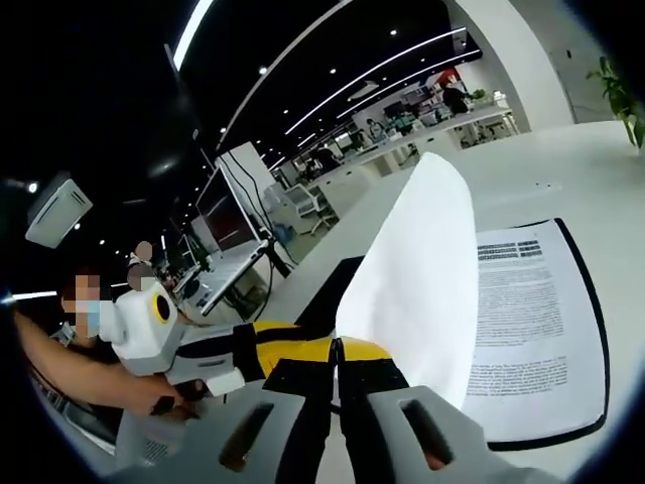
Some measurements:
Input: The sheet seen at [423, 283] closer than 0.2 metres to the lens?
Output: yep
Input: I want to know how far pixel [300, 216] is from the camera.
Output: 3.45 metres
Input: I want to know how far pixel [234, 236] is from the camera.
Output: 0.61 metres
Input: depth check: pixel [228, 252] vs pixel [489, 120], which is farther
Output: pixel [489, 120]
